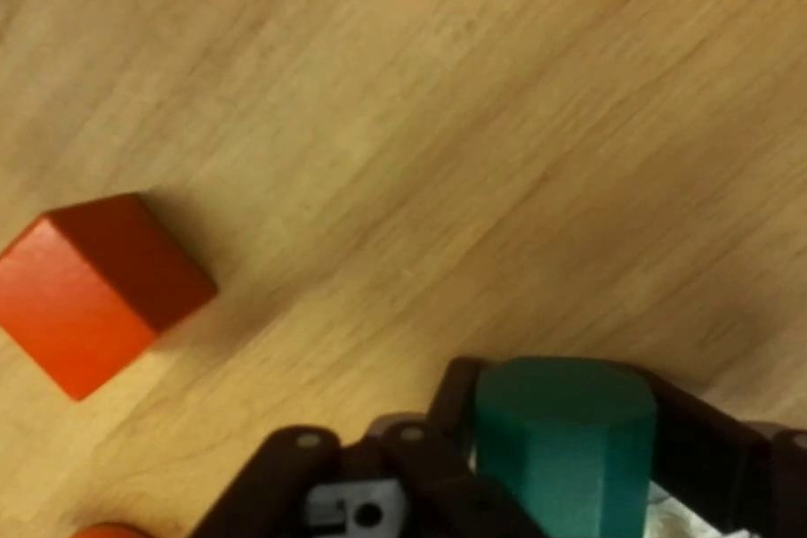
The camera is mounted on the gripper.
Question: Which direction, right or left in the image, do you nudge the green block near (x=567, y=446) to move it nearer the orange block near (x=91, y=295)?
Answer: Left.

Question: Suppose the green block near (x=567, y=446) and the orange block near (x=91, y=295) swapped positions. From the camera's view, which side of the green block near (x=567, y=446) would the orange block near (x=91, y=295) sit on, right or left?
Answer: Right.

